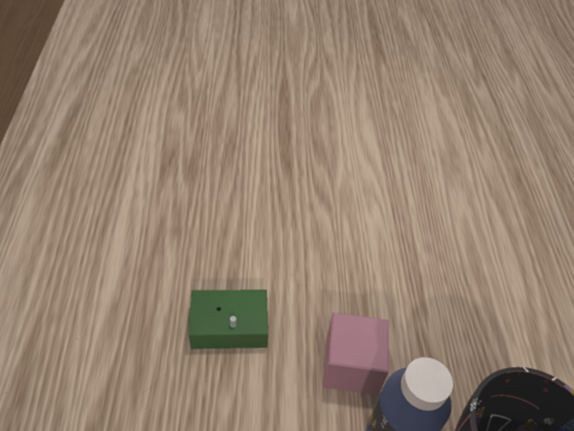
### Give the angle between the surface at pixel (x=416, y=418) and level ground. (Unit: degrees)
64 deg

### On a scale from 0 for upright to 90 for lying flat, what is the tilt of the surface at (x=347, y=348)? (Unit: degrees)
90 deg

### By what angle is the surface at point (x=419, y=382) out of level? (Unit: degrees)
0 deg

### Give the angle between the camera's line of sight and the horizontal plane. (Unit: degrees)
50 deg

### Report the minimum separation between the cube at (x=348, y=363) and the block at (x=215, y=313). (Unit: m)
0.049 m

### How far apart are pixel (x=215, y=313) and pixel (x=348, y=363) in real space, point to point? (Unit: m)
0.118 m

